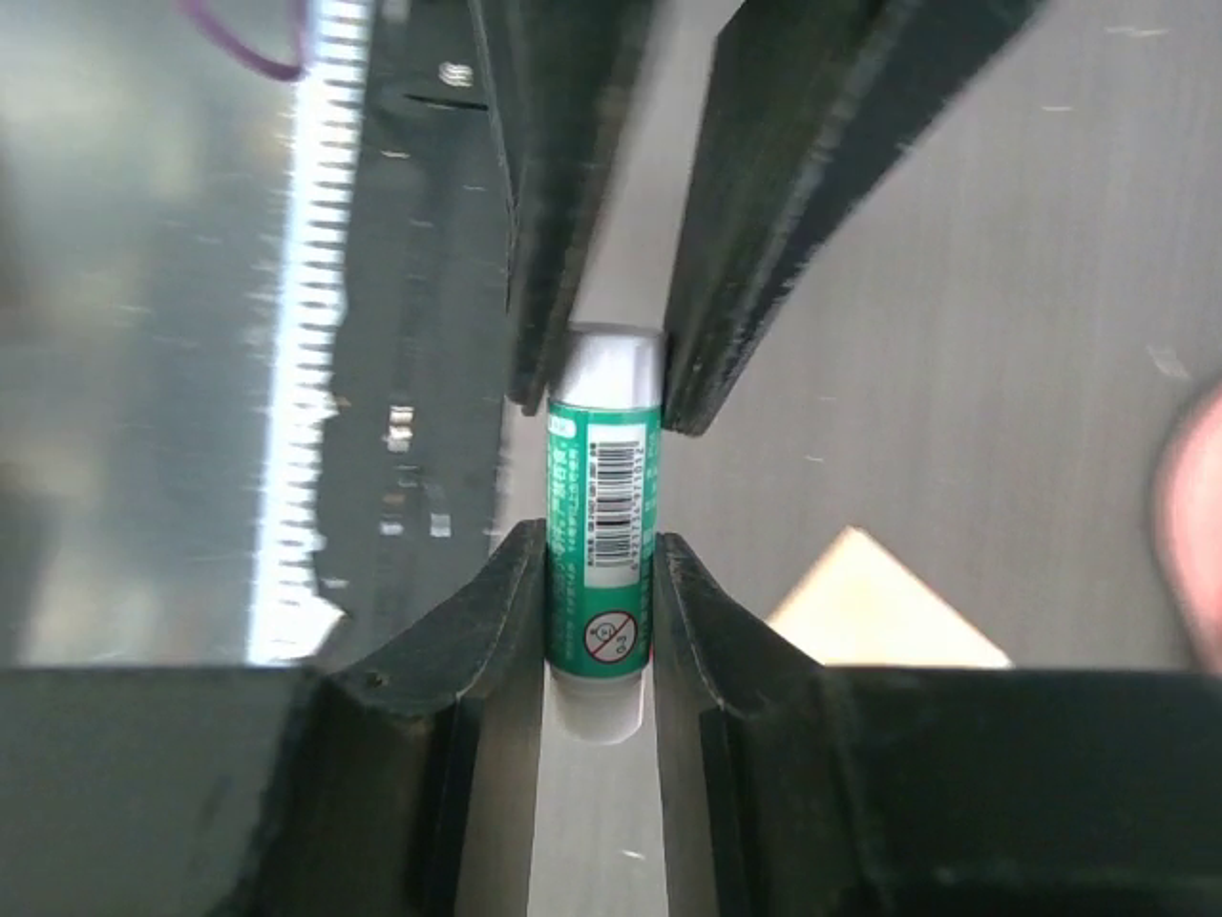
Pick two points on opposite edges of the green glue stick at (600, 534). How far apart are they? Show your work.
True size ~ 1.8 cm
Opposite edges: (548, 532), (653, 536)
Size in the image = sqrt((653 - 548)**2 + (536 - 532)**2) = 105 px
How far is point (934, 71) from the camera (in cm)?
7.8
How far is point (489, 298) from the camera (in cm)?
41.0
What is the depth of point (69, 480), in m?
0.408
